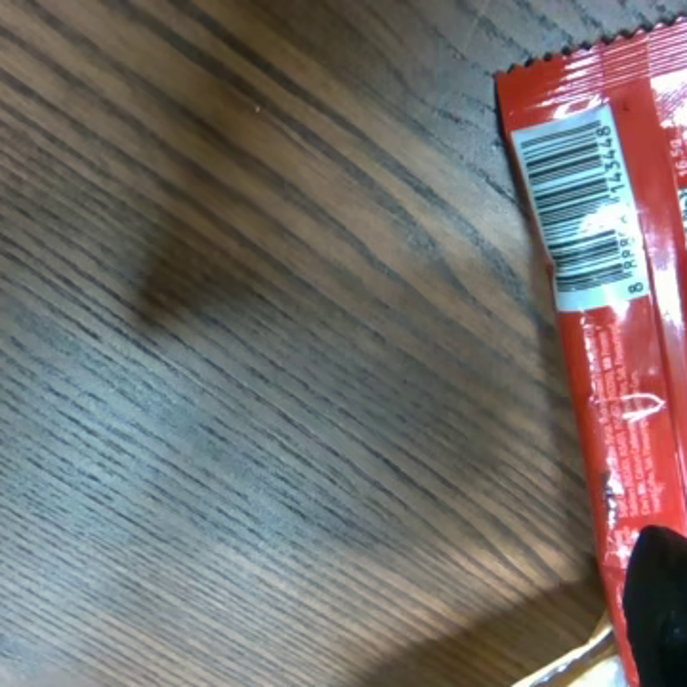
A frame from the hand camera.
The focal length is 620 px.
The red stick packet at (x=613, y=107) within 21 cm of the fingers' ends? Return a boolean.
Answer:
true
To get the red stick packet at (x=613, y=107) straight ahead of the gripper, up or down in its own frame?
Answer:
up
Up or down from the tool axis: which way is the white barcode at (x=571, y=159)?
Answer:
up
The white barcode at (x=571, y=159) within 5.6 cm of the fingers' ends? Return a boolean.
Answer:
false
